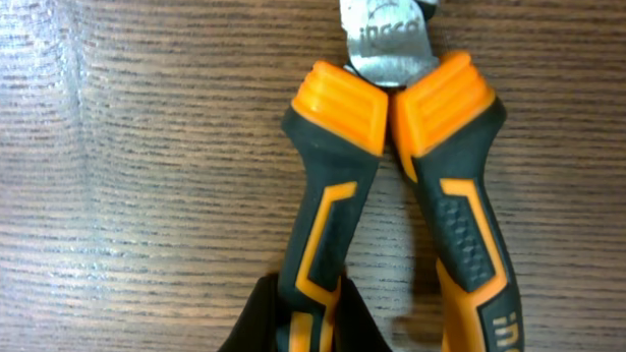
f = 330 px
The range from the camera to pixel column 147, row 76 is 7.7cm.
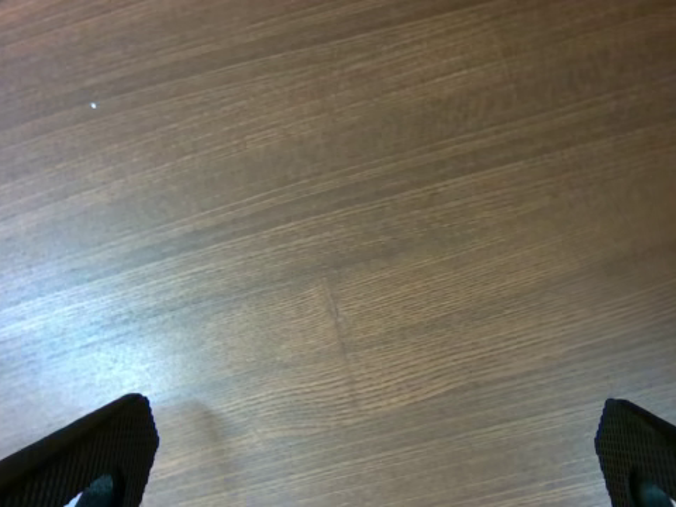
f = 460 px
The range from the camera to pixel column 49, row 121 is 36.6cm.
